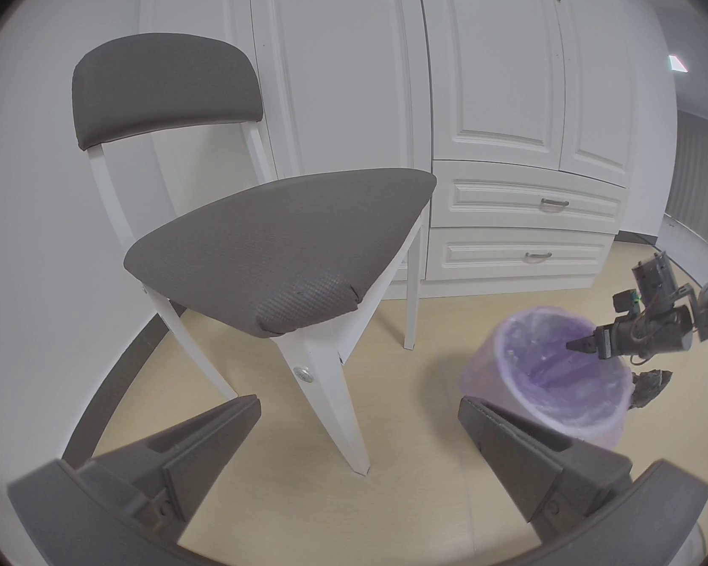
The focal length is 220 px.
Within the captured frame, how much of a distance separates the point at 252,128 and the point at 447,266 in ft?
2.149

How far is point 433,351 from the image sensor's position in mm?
562

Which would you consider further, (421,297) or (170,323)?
(421,297)

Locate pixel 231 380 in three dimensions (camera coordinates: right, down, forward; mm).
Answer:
(-339, 268, 527)

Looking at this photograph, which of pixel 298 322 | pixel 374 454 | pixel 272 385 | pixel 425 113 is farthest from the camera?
pixel 272 385

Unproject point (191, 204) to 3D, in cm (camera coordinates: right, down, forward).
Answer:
(-50.2, -24.8, 56.8)

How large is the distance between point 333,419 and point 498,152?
0.667m

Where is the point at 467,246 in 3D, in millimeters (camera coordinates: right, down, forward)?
(343, -112, 620)

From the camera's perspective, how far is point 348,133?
1.551 ft

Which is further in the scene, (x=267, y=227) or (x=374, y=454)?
(x=374, y=454)

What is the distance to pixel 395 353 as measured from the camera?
57.1 cm

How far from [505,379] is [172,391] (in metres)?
0.809

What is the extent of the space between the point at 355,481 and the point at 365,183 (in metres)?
0.498

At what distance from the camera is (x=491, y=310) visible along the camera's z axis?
2.162 feet

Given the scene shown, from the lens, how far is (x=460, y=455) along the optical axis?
0.333m

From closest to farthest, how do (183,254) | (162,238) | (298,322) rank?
1. (298,322)
2. (183,254)
3. (162,238)

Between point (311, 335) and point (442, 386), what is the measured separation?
1.568ft

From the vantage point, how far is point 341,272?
98 millimetres

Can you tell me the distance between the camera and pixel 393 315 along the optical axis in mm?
701

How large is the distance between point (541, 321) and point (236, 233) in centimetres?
44.6

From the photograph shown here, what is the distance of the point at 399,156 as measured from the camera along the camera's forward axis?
497 millimetres

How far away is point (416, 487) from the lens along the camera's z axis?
0.297 m

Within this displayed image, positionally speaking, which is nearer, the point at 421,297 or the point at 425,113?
the point at 425,113
